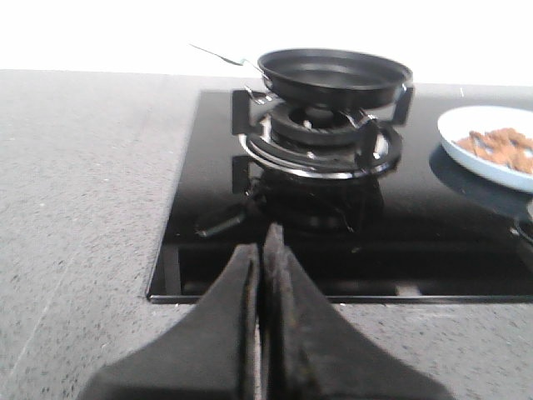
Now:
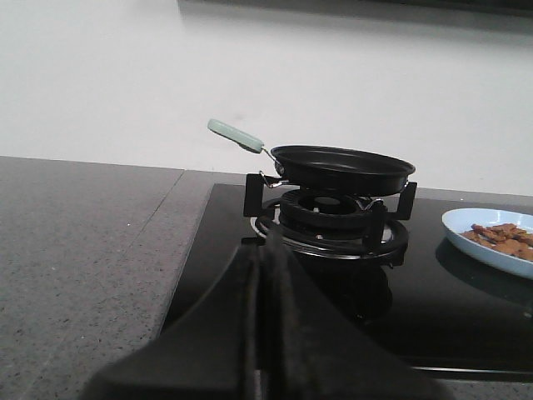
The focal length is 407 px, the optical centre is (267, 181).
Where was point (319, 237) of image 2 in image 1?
[310, 154]
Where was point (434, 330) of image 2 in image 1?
[421, 252]
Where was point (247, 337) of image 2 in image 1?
on the gripper
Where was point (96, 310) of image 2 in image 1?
[89, 249]
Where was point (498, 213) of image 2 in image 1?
[497, 113]
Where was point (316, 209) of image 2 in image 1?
[307, 123]
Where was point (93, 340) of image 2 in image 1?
[89, 282]
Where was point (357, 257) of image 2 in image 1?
[349, 175]
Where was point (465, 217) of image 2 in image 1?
[461, 121]
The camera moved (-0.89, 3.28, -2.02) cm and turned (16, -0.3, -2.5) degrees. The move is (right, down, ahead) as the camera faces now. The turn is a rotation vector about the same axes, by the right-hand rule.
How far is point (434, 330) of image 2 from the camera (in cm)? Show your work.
In image 1: (421, 252)
Lens distortion: small
Without the rotation = (421, 252) rotated by (-16, 0.3, 2.5) degrees = (432, 387)
Parallax in y = 387 − 330 = 57 px
Pixels from centre = 387 − 181 = 206 px
Depth = (focal length × move down − pixels from centre × move ahead) ÷ parallax = (407 × 3.28 − 206 × (-2.02)) ÷ 57 = (1334.96 − (-416.12)) ÷ 57 = 1751.08 ÷ 57 = 30.7 cm
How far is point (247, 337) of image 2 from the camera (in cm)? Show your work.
In image 1: it moves with the camera, so can't triangulate
Estimated depth ≈ 7.3 cm
